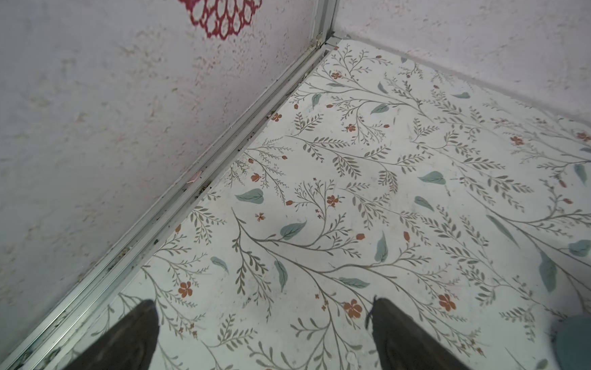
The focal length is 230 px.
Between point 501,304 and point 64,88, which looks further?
point 501,304

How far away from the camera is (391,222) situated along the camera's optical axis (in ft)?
0.897

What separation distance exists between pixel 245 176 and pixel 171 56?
146mm

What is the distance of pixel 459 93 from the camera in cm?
38.9

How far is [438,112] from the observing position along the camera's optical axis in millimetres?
365

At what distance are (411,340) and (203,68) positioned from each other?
1.003 ft

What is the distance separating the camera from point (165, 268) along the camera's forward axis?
0.734 feet

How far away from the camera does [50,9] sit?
0.432 ft

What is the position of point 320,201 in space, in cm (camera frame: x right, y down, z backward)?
(2.7, 1.8, -27.7)

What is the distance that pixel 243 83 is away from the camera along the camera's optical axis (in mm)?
355

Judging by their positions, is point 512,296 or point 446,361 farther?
point 512,296

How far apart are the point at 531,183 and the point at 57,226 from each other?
0.533 metres

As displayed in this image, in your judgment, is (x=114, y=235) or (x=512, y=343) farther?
(x=114, y=235)

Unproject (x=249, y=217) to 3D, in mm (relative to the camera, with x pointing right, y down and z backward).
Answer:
(-55, 35, -259)

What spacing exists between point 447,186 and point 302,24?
36.0cm

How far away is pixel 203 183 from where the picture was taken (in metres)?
0.288

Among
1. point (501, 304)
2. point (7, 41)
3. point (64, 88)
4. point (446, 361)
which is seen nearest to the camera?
point (446, 361)

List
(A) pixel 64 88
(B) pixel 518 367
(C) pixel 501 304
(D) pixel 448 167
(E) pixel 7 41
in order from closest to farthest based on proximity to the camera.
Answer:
(E) pixel 7 41 < (A) pixel 64 88 < (B) pixel 518 367 < (C) pixel 501 304 < (D) pixel 448 167

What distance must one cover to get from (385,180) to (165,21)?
289 mm

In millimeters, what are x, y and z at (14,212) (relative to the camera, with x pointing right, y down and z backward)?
(-234, 21, -162)

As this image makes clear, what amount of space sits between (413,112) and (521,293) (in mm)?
233

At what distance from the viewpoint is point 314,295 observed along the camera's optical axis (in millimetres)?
229

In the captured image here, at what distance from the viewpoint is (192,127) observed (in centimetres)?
30.1
